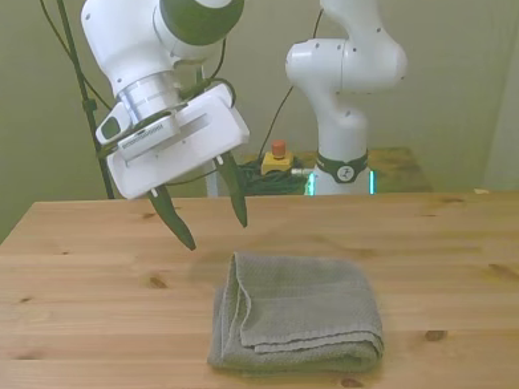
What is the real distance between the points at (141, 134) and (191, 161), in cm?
7.9
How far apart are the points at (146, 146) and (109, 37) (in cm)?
14.1
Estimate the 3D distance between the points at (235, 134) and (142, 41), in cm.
16.4
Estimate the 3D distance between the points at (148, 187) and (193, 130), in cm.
10.8
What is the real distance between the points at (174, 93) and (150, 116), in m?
0.04
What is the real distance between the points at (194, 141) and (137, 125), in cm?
7.9
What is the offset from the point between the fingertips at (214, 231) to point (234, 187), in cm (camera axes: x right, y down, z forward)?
2.9, -5.8, -2.6
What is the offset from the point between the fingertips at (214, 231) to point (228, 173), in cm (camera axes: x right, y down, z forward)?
2.3, -7.7, -3.4
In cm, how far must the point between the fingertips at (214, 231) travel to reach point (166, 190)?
8.9
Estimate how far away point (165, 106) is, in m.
0.66
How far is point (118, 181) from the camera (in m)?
0.72
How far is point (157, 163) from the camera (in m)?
0.70
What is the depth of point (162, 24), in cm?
65.1
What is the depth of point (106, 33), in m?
0.65
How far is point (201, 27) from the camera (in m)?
0.61
